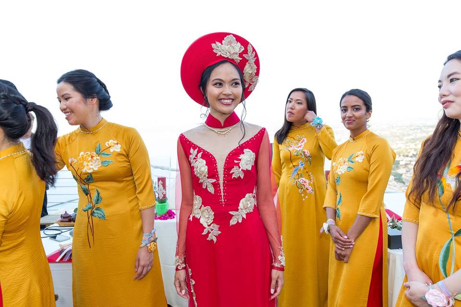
[request] The red khan dong headpiece at pixel (214, 55) — how wide is it in reality?
Options: 0.6 metres | 1.1 metres | 0.3 metres | 0.1 metres
[reply] 0.3 metres
[request] Could a parallel gripper set to 0.048 metres close around the white floral applique at pixel (205, 218)?
Options: Yes | No
[reply] No
[request] Determine the length of the white floral applique at pixel (205, 218). In m, please. Roughly is fine.
[reply] 0.2 metres
[request] I'd like the real length of the gold floral embroidery on headpiece at pixel (234, 54), please.
Options: 0.4 metres | 0.2 metres
[reply] 0.2 metres
[request] Please tell me the depth of the gold floral embroidery on headpiece at pixel (234, 54) as seen from the camera.
Options: 1.3 metres | 2.0 metres
[reply] 1.3 metres
[request] How far would I have to move to get from the pearl necklace at pixel (222, 130) to the green leaf embroidery at pixel (444, 257) in a straight line?
Options: 6.4 metres | 0.8 metres | 1.6 metres | 3.2 metres
[reply] 0.8 metres
